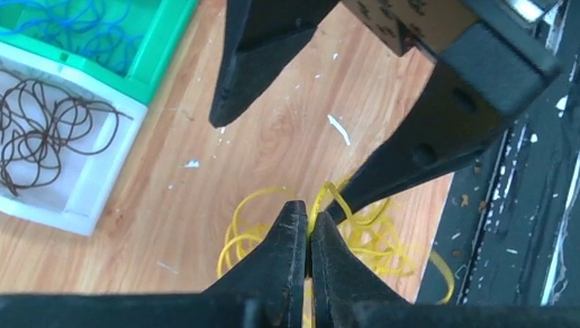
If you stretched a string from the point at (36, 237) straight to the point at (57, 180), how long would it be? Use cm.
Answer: 5.4
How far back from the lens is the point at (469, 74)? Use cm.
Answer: 10.6
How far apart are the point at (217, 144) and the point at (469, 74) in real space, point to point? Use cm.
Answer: 35.8
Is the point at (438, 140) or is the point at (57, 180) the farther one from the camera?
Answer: point at (57, 180)
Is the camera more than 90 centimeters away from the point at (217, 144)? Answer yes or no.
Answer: No.
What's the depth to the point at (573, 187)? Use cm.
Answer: 41.7
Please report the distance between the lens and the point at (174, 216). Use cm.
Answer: 43.8
